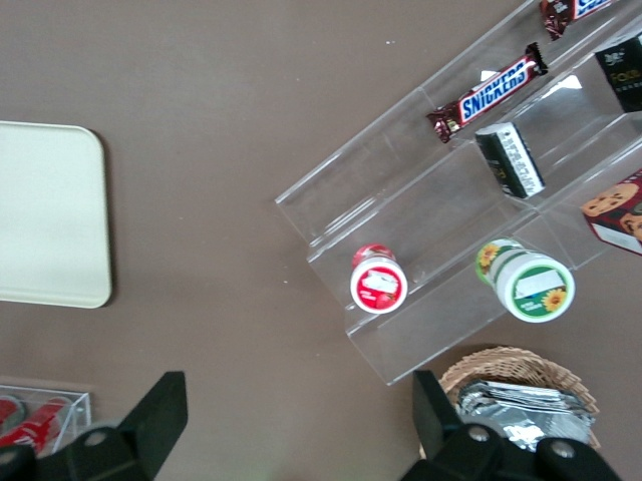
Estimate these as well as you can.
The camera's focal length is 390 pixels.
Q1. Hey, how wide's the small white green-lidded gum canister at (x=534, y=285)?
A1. 5.2 cm.

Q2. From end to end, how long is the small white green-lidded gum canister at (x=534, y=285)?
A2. 9.1 cm.

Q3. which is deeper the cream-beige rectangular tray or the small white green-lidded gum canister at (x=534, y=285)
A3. The cream-beige rectangular tray.

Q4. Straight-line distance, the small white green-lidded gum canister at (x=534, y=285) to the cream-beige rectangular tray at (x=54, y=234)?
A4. 62.5 cm.

